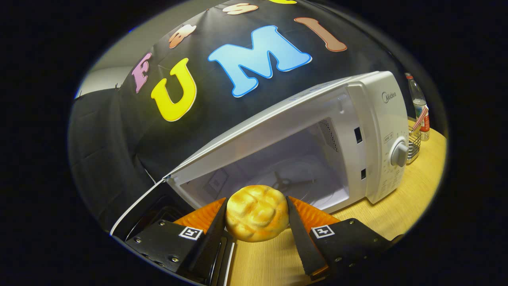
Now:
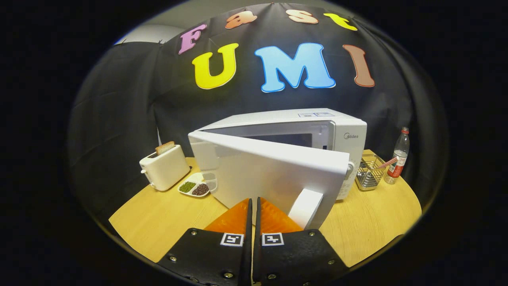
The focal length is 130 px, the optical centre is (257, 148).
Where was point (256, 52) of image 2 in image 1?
[210, 58]
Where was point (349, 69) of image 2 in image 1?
[314, 39]
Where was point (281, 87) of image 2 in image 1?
[254, 83]
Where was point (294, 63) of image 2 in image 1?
[255, 52]
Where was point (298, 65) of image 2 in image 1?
[261, 52]
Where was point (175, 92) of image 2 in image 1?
[149, 134]
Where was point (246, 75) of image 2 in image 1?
[209, 87]
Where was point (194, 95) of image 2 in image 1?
[167, 132]
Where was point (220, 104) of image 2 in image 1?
[197, 130]
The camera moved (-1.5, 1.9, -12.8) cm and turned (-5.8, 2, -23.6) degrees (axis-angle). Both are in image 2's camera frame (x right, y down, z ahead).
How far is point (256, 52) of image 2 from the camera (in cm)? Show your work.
Same point in image 1: (210, 58)
Lens distortion: too large to triangulate
Estimated depth ≈ 48.0 cm
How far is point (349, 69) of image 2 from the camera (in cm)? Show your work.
Same point in image 1: (314, 39)
Lens distortion: too large to triangulate
Estimated depth ≈ 38.2 cm
